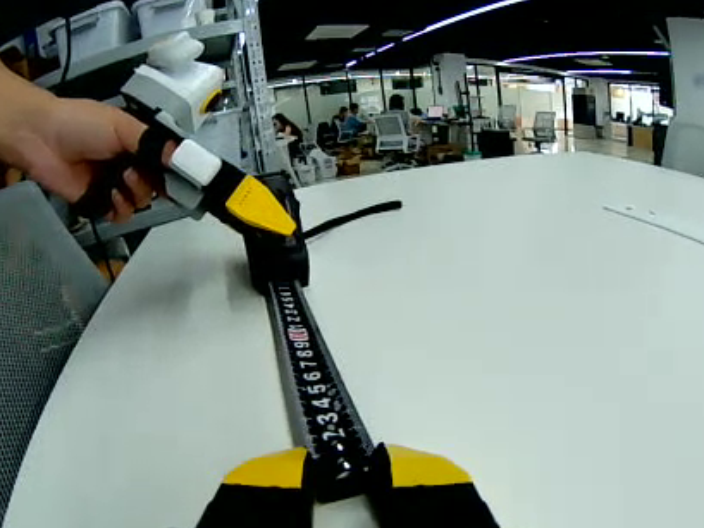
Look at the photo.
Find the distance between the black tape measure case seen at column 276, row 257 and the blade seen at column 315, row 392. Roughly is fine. Roughly 13 centimetres in a straight line.
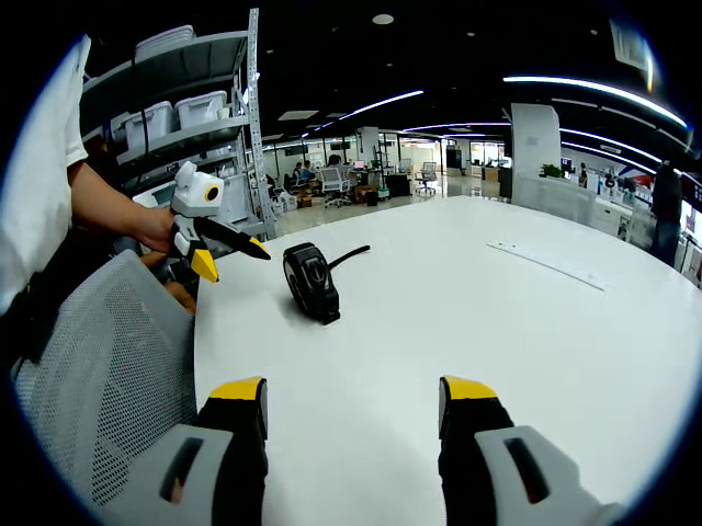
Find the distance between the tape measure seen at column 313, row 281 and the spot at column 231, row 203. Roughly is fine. Roughly 110 centimetres in a straight line.
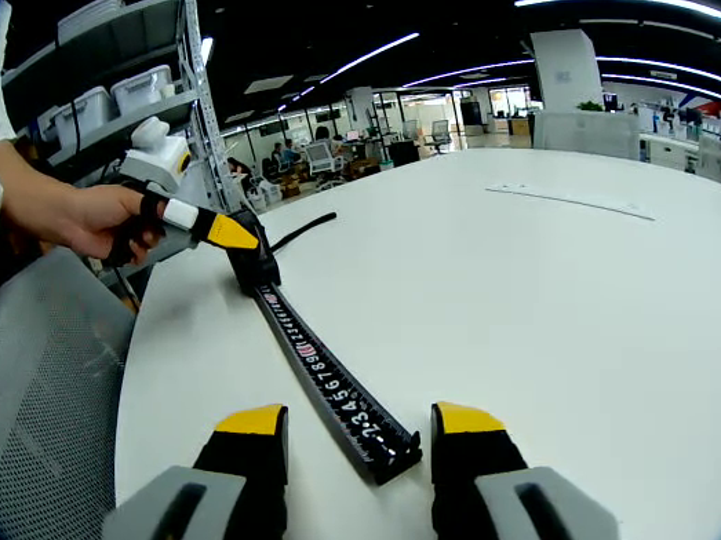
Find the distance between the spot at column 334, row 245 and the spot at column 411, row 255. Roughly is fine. Roughly 12 centimetres in a straight line.
